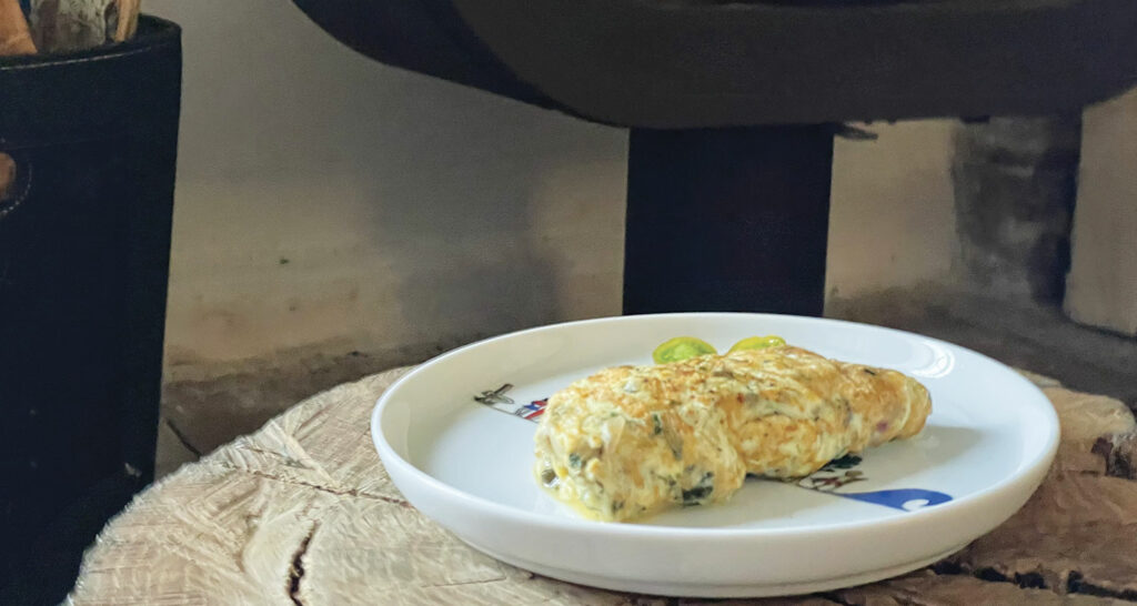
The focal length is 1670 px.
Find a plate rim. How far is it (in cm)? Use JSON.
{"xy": [717, 533], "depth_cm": 48.6}
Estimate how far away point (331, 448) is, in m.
0.655
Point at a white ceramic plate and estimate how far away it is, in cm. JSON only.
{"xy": [764, 513], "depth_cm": 54.4}
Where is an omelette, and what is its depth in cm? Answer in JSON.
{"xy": [715, 427], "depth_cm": 55.3}
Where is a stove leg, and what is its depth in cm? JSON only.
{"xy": [726, 221], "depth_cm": 92.5}
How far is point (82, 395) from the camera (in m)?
0.788
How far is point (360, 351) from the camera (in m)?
1.188
